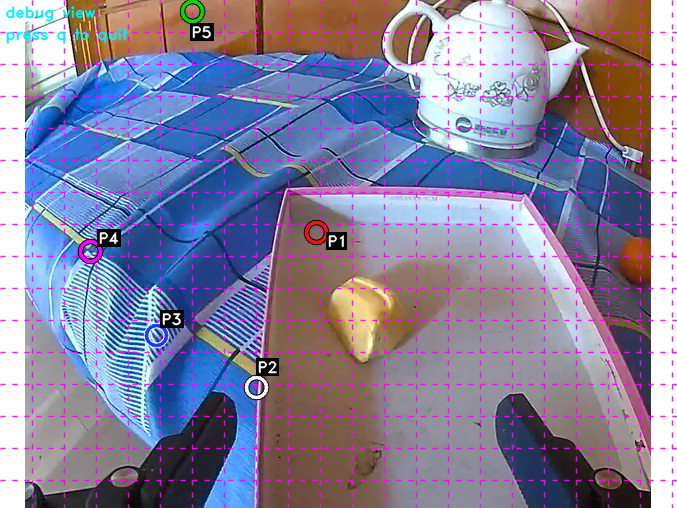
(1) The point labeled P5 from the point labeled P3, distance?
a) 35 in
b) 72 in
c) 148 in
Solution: a
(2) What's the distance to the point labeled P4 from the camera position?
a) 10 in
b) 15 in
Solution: a
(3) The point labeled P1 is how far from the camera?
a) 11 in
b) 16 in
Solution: a
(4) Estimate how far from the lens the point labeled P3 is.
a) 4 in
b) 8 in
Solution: b
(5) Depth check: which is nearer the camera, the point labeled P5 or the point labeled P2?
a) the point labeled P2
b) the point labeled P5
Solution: a
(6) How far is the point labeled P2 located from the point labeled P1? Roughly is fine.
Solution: 5 in
